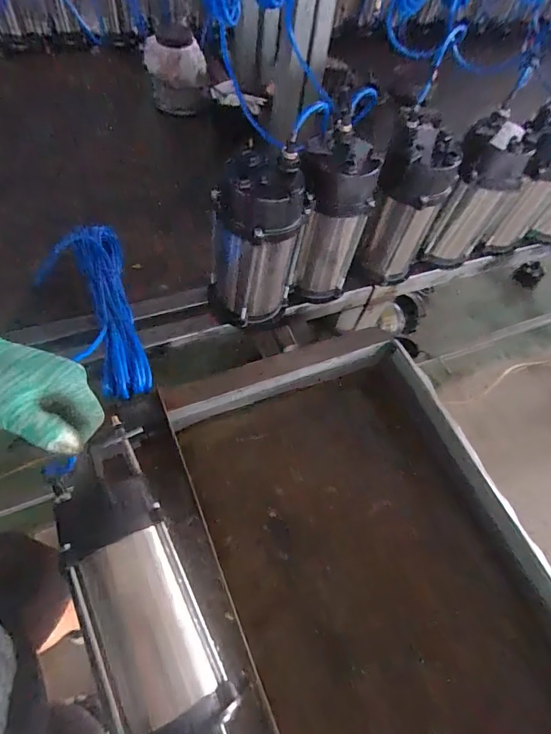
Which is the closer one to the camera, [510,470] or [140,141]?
[140,141]

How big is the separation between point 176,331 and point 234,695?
50.5 cm

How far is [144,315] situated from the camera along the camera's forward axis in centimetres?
72.2

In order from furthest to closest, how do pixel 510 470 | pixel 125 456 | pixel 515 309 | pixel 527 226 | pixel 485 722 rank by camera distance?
1. pixel 515 309
2. pixel 510 470
3. pixel 527 226
4. pixel 485 722
5. pixel 125 456

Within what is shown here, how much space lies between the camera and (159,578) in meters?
0.422

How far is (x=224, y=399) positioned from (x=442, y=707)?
0.578 metres

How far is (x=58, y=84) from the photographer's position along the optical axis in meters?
1.020

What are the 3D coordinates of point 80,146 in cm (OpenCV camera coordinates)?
(-54.7, -62.2, 114.2)

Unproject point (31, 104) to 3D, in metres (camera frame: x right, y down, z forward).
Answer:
(-0.617, -0.666, 1.028)

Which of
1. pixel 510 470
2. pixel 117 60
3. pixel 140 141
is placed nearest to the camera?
pixel 117 60

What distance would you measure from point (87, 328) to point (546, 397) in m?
1.720

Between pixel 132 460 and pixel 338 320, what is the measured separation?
1.655 ft

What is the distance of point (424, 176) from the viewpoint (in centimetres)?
62.6

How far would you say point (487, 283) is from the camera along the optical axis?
1.933m

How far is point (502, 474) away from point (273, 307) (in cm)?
120.0

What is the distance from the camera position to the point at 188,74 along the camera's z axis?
1.004 metres

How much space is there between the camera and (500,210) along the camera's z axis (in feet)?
2.509

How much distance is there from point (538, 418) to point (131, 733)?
1689mm

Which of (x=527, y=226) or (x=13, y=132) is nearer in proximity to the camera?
(x=527, y=226)

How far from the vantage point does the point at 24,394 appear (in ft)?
1.069

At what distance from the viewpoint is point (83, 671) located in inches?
39.81

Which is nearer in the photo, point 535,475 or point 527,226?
point 527,226

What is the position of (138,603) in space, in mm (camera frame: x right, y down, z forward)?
(-138, 239, 410)
